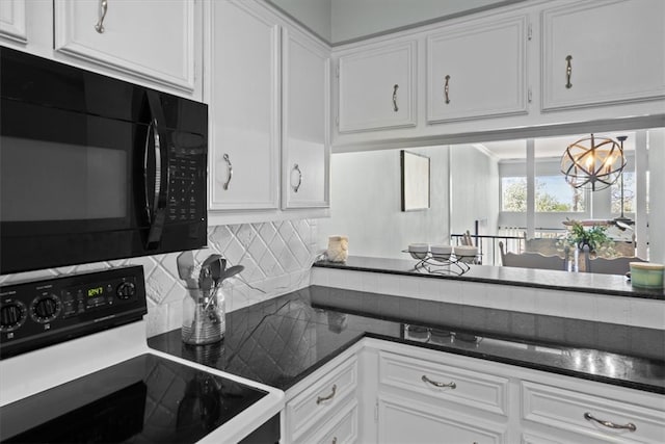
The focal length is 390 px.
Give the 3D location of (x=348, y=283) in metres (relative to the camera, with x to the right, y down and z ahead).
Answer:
(0.09, 0.34, 2.15)

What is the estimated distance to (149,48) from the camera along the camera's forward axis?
104cm

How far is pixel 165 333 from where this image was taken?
1.44 meters

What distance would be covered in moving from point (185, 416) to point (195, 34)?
1.09 m

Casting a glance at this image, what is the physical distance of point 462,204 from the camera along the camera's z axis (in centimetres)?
523

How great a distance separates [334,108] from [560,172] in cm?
236

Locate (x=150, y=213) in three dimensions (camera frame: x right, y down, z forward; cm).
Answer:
(-45, -2, 95)

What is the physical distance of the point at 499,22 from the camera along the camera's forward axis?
5.25 ft

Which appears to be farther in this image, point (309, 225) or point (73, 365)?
point (309, 225)

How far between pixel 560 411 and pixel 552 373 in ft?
0.38

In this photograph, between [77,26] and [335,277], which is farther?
[335,277]

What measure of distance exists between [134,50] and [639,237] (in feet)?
7.62

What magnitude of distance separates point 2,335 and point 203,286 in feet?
1.72

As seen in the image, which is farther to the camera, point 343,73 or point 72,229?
point 343,73

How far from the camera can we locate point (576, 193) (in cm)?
340

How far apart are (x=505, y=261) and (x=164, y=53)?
2.96 metres

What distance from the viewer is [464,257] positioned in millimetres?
1921

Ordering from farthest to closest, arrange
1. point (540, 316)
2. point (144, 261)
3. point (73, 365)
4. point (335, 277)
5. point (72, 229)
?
point (335, 277)
point (540, 316)
point (144, 261)
point (73, 365)
point (72, 229)

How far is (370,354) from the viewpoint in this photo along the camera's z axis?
1481 millimetres

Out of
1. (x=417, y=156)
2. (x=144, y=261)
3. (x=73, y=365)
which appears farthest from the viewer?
(x=417, y=156)

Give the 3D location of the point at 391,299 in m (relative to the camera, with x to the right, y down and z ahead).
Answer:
(0.30, 0.39, 1.95)

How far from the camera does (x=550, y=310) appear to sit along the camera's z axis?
5.45 feet

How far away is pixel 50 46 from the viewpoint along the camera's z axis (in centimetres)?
84
